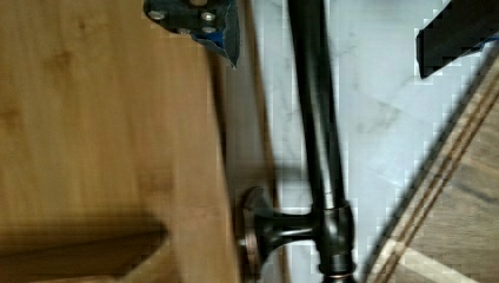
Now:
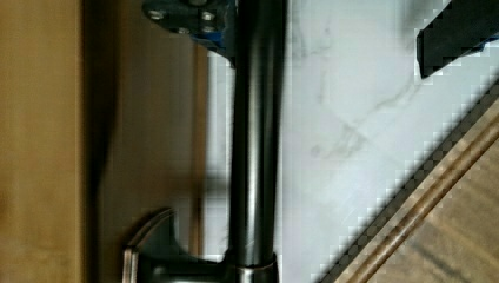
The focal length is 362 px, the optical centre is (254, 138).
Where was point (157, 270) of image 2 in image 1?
[265, 224]
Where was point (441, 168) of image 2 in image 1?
[464, 119]
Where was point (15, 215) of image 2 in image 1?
[179, 189]
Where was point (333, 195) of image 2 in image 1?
[382, 159]
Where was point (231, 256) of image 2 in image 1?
[316, 205]
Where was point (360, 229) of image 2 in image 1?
[409, 182]
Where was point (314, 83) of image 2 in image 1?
[349, 75]
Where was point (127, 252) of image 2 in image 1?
[245, 211]
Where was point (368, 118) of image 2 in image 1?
[398, 93]
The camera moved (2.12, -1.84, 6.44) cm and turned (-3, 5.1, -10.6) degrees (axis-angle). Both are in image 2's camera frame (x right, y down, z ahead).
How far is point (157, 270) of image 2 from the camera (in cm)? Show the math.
Match in image 1: (265, 224)
Lens distortion: small
With the camera's turn undone = (265, 224) rotated by (3, -5.1, 10.6) degrees = (219, 202)
Shift in y = 202 - 270 = -68 px
Pixels from centre = 202 - 138 = 64 px
Depth = (focal length * move down - pixels from centre * move ahead) / shift = (362 * (-1.84) - 64 * 6.44) / (-68) = (-666.08 - 412.16) / (-68) = -1078.24 / (-68) = 15.9 cm
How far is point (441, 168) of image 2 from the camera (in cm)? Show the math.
Match in image 1: (464, 119)
Lens distortion: small
With the camera's turn undone = (464, 119) rotated by (3, -5.1, 10.6) degrees = (425, 136)
Shift in y = 136 - 168 = -32 px
Pixels from centre = 136 - 138 = -2 px
Depth = (focal length * move down - pixels from centre * move ahead) / shift = (362 * (-1.84) - (-2) * 6.44) / (-32) = (-666.08 - (-12.88)) / (-32) = -653.2 / (-32) = 20.4 cm
